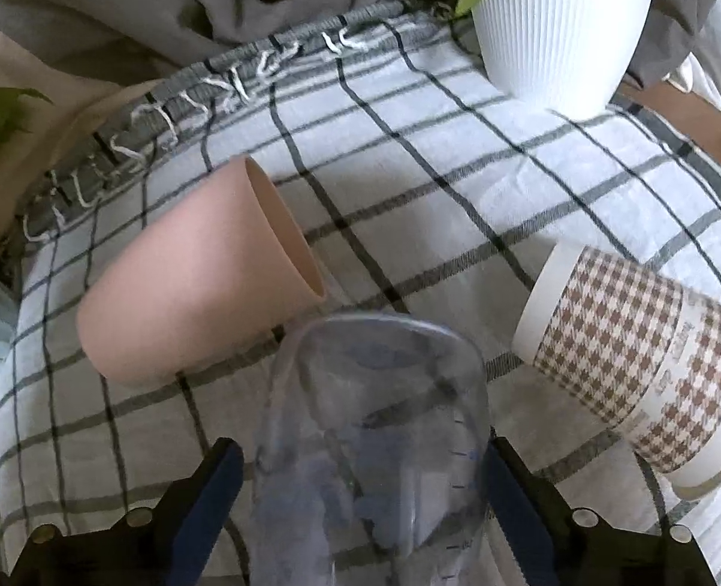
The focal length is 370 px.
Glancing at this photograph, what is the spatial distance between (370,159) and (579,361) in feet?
0.554

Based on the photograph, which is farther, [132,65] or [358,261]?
[132,65]

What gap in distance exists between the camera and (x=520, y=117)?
0.221 meters

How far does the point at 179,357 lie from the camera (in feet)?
0.471

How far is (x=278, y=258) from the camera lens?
0.121 m

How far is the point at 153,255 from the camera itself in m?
0.125

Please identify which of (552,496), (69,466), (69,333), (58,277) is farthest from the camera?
(58,277)

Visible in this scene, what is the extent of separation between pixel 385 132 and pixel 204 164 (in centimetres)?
13.8

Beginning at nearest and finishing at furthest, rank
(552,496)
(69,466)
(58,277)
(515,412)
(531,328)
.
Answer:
(552,496) → (531,328) → (515,412) → (69,466) → (58,277)

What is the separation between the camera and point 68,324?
0.695ft

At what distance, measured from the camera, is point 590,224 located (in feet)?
0.550

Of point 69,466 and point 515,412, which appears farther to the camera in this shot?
point 69,466

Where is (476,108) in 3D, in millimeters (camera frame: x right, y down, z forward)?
(81, -134, 231)

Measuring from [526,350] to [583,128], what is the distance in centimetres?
19.3

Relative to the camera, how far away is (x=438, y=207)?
0.621ft

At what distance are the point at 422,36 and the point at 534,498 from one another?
363 mm

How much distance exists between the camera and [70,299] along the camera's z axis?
0.224 meters

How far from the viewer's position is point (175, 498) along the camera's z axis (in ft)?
0.234

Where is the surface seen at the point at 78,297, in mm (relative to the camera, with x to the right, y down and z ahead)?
(-214, -5, 222)

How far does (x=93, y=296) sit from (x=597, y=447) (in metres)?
0.225

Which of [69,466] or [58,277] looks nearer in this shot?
[69,466]

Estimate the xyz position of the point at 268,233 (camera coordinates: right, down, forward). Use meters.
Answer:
(-0.030, -0.020, 0.118)

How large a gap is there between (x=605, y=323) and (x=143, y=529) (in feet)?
0.443
